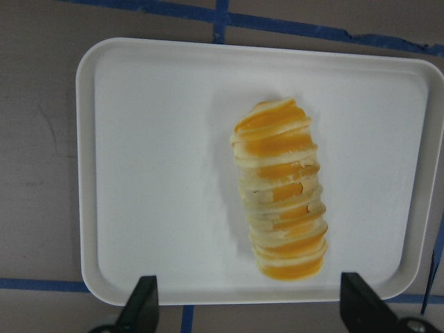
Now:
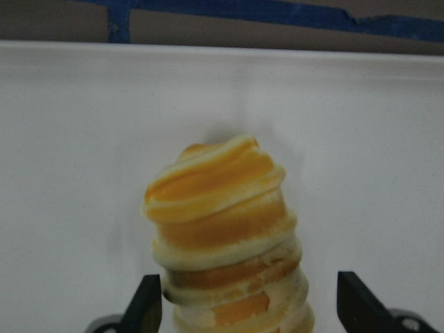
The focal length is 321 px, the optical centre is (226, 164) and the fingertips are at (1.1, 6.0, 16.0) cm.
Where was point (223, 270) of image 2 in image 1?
[279, 167]
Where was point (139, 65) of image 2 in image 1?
[229, 57]
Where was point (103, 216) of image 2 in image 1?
[200, 147]
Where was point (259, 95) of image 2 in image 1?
[296, 76]
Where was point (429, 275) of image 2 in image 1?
[394, 194]
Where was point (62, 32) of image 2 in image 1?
[187, 37]
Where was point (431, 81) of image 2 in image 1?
[395, 72]
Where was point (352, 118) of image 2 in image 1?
[349, 93]
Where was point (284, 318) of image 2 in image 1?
[311, 198]
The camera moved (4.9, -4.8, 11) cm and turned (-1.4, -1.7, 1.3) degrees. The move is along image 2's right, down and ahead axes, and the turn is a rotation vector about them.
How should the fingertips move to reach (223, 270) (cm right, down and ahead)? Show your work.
In image 1: (279, 167)
Lens distortion: small
Corrected for the turn = (279, 167) rotated by (1.4, 1.7, -1.3) degrees = (289, 158)
Disparity in y = 158 - 270 = -112 px
Pixels from centre = 158 - 164 = -6 px
Depth = (focal length · move down - pixels from centre · move ahead) / disparity = (321 · (-4.8) - (-6) · 11) / (-112) = (-1540.8 - (-66)) / (-112) = -1474.8 / (-112) = 13.2 cm
Right of the camera = (x - centre x) · depth / focal length = (223 - 226) · 13.2 / 321 = -0.1 cm
Down from the camera = (y - centre y) · depth / focal length = (270 - 164) · 13.2 / 321 = 4.4 cm
From the fingertips = (right, down, depth) - fingertips = (-0.1, 4.4, 13.2) - (1.1, 6.0, 16.0) = (-1.2, -1.6, -2.8) cm
Between the fingers? no
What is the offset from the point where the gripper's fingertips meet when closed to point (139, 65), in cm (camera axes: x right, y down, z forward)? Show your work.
In image 1: (229, 57)
Lens distortion: small
Corrected for the turn = (229, 57) rotated by (1.4, 1.7, -1.3) degrees = (236, 48)
Disparity in x = 236 - 139 = 97 px
Pixels from centre = 236 - 226 = 10 px
Depth = (focal length · move right - pixels from centre · move ahead) / disparity = (321 · 4.9 - 10 · 11) / 97 = (1572.9 - 110) / 97 = 1462.9 / 97 = 15.1 cm
Right of the camera = (x - centre x) · depth / focal length = (139 - 226) · 15.1 / 321 = -4.1 cm
Down from the camera = (y - centre y) · depth / focal length = (65 - 164) · 15.1 / 321 = -4.7 cm
From the fingertips = (right, down, depth) - fingertips = (-4.1, -4.7, 15.1) - (1.1, 6.0, 16.0) = (-5.2, -10.7, -0.9) cm
Between the fingers? no
